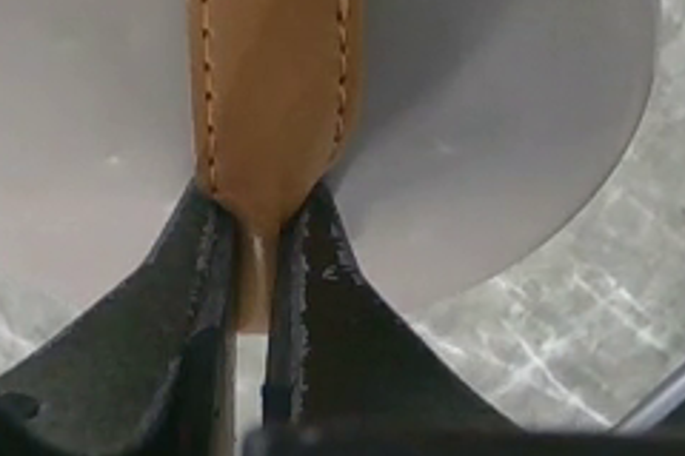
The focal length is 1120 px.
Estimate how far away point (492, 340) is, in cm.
44.2
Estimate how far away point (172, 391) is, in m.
0.078
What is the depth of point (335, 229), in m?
0.122
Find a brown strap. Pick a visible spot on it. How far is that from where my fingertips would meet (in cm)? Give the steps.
Where the fingertips would meet: at (274, 202), depth: about 14.9 cm
Brown strap: at (275, 21), depth: about 12.2 cm
Forward = object depth - fingertip depth = 12.2 - 14.9 = -2.7 cm
Right of the fingertips: about 0.1 cm
Down from the fingertips: about -2.3 cm
Total distance = sqrt(forward^2 + right^2 + down^2) = sqrt((-2.7)^2 + 0.1^2 + (-2.3)^2) = 3.5 cm
